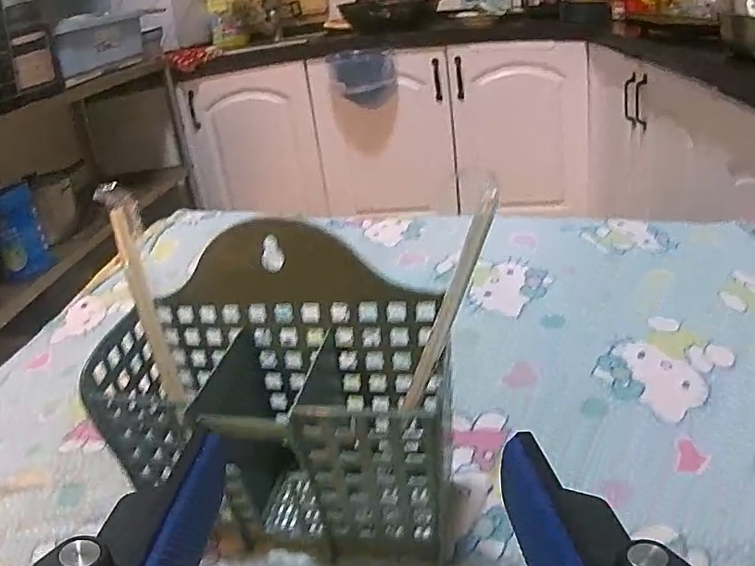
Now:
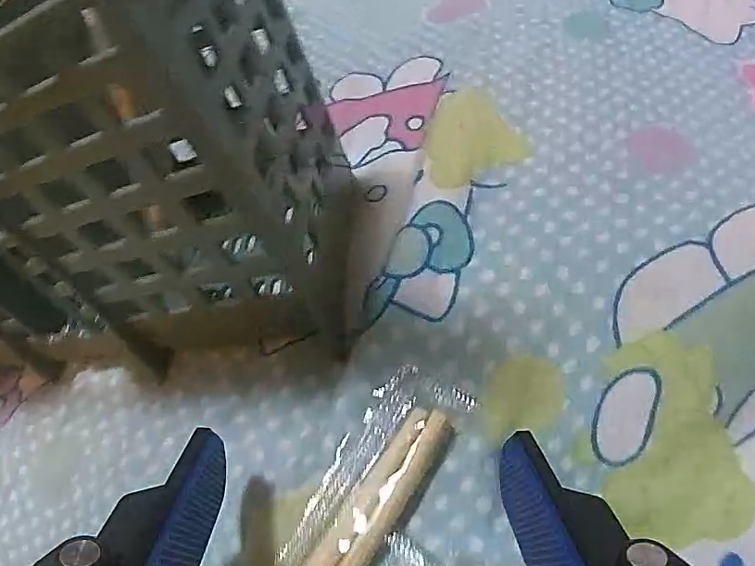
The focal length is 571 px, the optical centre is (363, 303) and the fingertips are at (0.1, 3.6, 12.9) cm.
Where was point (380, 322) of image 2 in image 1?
[467, 558]
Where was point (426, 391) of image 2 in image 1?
out of view
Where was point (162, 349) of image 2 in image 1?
[338, 548]
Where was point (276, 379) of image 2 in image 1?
out of view
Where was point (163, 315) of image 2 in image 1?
[355, 534]
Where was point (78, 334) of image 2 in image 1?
[290, 530]
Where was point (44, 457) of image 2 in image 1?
out of view
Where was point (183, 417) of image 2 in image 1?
out of view
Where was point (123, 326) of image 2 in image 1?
[330, 535]
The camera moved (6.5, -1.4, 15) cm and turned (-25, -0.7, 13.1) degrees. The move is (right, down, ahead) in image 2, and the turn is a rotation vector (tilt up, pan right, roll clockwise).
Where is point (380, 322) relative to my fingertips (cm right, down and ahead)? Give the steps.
Match in image 1: (467, 558)
Lens distortion: too large to triangulate
Depth by eye ≈ 14.3 cm
Right of the camera = (x - centre x) × depth / focal length = (380 - 363) × 14.3 / 571 = 0.4 cm
Down from the camera = (y - centre y) × depth / focal length = (322 - 303) × 14.3 / 571 = 0.5 cm
From the fingertips = (right, down, depth) - fingertips = (0.4, 0.5, 14.3) - (0.1, 3.6, 12.9) = (0.3, -3.1, 1.4) cm
Would closing now pinch that exact spot? no
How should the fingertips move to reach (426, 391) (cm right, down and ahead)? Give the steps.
Match in image 1: out of view, so can't triangulate
Depth by eye ≈ 13.0 cm
Right of the camera = (x - centre x) × depth / focal length = (426 - 363) × 13.0 / 571 = 1.4 cm
Down from the camera = (y - centre y) × depth / focal length = (391 - 303) × 13.0 / 571 = 2.0 cm
From the fingertips = (right, down, depth) - fingertips = (1.4, 2.0, 13.0) - (0.1, 3.6, 12.9) = (1.3, -1.6, 0.1) cm
Would closing now pinch that exact spot? maybe
